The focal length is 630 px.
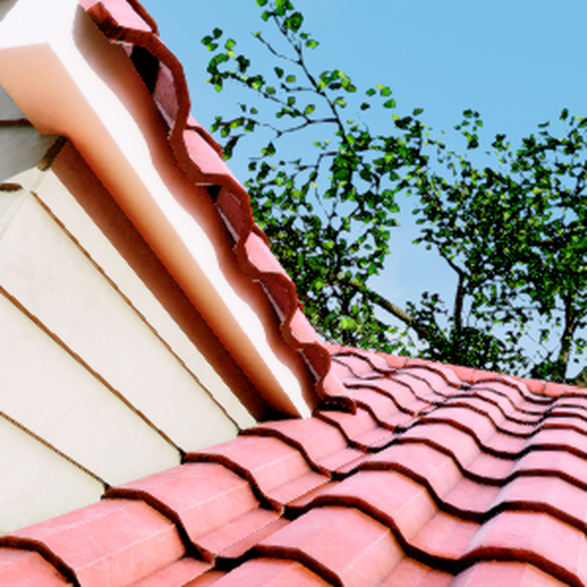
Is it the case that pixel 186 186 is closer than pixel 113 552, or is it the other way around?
pixel 113 552

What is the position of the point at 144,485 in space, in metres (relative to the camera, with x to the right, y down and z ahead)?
(-0.48, 0.61, 1.96)

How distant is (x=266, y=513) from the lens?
216 centimetres

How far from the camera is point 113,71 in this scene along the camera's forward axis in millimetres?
1568

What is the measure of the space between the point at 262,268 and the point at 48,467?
3.20 ft

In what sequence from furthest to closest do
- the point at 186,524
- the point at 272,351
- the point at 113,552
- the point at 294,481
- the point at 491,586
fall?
the point at 272,351
the point at 294,481
the point at 186,524
the point at 491,586
the point at 113,552

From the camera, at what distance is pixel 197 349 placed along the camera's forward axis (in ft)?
7.75

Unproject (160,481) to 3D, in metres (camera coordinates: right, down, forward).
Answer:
(-0.44, 0.61, 2.02)

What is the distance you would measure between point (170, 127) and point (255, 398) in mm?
1398

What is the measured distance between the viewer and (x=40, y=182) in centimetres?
158

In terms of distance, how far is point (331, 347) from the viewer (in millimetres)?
5643

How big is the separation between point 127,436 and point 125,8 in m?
1.31

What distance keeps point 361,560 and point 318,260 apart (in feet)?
29.9

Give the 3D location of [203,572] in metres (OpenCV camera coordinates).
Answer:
(-0.26, 0.77, 1.74)

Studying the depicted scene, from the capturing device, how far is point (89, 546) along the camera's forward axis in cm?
158

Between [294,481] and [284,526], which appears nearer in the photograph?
[284,526]

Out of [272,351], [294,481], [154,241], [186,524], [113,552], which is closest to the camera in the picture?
[113,552]

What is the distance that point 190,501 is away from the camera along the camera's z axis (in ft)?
6.37

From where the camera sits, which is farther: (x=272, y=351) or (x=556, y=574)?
(x=272, y=351)

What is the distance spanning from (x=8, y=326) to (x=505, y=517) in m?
1.69

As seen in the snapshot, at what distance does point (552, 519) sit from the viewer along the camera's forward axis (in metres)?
2.21

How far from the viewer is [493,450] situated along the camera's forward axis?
3.11 meters

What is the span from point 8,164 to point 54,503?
982 millimetres
